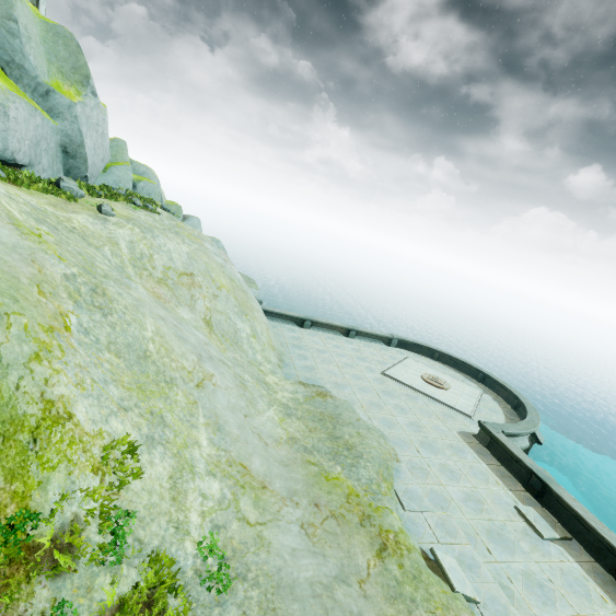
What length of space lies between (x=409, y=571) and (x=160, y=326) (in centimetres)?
939

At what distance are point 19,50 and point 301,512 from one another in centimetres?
2099

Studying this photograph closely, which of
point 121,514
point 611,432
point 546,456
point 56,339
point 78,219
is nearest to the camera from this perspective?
point 121,514

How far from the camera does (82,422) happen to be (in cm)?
676

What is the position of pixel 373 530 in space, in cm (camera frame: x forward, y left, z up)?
(904, -176, -591)

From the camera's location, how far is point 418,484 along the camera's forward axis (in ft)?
40.2

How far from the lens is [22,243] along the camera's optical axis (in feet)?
26.7

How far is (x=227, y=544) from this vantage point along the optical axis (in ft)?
24.4

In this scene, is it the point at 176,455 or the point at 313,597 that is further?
the point at 176,455

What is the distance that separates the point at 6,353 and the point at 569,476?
55305 millimetres

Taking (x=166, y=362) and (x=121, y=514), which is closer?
(x=121, y=514)

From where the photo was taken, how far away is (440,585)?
7991 millimetres

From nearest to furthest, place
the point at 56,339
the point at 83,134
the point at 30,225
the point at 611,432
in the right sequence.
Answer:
the point at 56,339 < the point at 30,225 < the point at 83,134 < the point at 611,432

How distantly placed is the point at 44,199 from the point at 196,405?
390 inches

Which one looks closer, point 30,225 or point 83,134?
point 30,225

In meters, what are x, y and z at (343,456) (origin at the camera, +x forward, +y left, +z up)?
(11.69, -1.21, -5.07)

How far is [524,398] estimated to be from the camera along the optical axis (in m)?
22.1

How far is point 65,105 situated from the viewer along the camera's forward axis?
16856 mm

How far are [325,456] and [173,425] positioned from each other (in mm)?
5158

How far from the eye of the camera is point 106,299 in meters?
9.35

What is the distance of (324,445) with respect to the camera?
12.0 m

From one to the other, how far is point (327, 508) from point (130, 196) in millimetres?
17968

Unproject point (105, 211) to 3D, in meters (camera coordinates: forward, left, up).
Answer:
(14.95, 8.30, 3.93)
